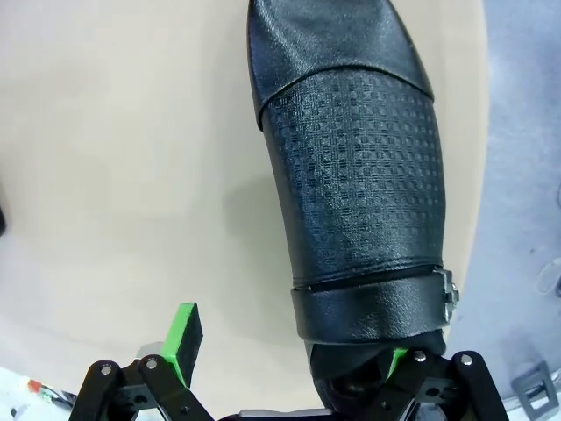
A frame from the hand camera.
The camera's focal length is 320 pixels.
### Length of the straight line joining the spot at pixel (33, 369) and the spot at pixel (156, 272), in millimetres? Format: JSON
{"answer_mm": 422}

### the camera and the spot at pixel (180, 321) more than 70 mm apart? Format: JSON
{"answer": true}

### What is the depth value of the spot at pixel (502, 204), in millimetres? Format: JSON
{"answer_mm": 1117}

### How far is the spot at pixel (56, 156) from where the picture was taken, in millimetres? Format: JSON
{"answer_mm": 182}

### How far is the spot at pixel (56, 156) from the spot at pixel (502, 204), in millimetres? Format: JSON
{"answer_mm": 1444}

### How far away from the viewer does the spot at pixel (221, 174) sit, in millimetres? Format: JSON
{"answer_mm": 182}

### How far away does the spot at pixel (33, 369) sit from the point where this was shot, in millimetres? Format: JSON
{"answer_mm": 377}

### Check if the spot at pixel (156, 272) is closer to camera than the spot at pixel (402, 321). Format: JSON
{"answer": false}

